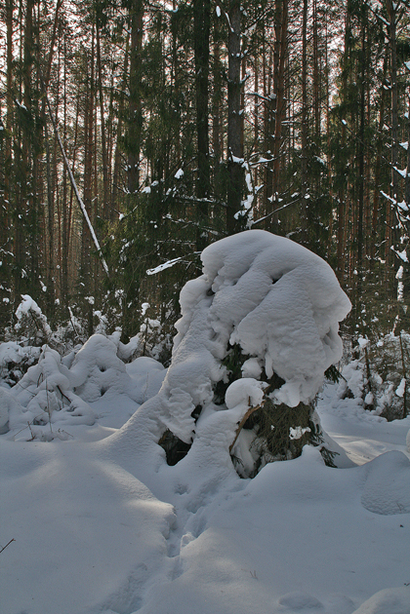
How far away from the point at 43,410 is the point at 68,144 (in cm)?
1955

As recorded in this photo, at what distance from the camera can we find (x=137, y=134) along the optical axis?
7.57 meters

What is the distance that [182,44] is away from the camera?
691cm

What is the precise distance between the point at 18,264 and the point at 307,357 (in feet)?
27.1

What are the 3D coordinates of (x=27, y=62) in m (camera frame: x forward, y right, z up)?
(9.16, -4.32, 5.96)

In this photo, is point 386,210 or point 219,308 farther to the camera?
point 386,210

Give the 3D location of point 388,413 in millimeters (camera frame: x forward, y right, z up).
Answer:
(6289, 3067, -1791)

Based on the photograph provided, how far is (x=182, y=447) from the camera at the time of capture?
3.36 meters

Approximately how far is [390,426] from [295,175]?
565 cm

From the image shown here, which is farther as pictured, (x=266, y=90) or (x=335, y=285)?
(x=266, y=90)

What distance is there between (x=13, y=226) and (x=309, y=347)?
997 cm

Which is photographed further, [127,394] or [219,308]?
[127,394]

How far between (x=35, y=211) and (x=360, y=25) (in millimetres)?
10756

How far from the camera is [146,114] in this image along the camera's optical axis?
8.70m

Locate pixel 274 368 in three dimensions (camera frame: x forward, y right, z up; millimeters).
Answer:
(3064, 570, -506)

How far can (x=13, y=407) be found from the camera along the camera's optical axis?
4.02 metres

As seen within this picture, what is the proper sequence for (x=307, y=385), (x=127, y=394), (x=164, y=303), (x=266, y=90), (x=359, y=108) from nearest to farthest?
(x=307, y=385), (x=127, y=394), (x=164, y=303), (x=359, y=108), (x=266, y=90)

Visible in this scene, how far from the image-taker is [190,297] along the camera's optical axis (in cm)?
370

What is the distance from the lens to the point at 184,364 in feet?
11.0

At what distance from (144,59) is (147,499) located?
741 cm

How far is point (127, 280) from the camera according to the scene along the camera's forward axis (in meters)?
6.95

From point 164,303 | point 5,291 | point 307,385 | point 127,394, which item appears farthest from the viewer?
point 5,291

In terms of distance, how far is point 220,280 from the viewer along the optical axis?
11.7 ft
